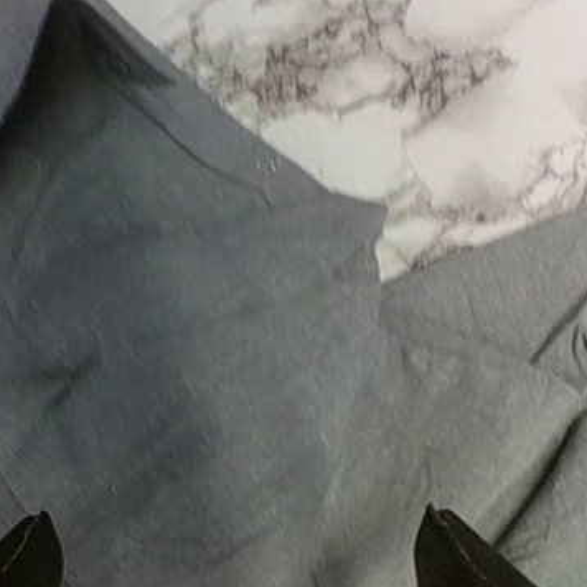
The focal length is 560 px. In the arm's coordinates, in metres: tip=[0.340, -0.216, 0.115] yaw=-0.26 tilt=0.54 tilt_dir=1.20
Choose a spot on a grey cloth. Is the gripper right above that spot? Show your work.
Grey cloth: at (165, 328)
Going straight down, the gripper lands at: (222, 444)
Offset right in the picture ≈ -0.018 m
Offset up in the picture ≈ 0.040 m
Picture right, in the arm's axes = (cos(yaw), sin(yaw)) = (cos(-0.26), sin(-0.26)) = (0.966, -0.257)
Picture up, in the arm's axes = (-sin(yaw), cos(yaw)) = (0.257, 0.966)
Move = offset right × picture right + offset up × picture up = -0.018 × (0.966, -0.257) + 0.040 × (0.257, 0.966) = (-0.007, 0.043) m
Target = tip + move = (0.340, -0.216) + (-0.007, 0.043) = (0.333, -0.173) m
Distance to move = √((-0.007)² + 0.043²) = 0.044 m
Lined up (within 0.02 m)? 0.044 ≥ 0.02, so no
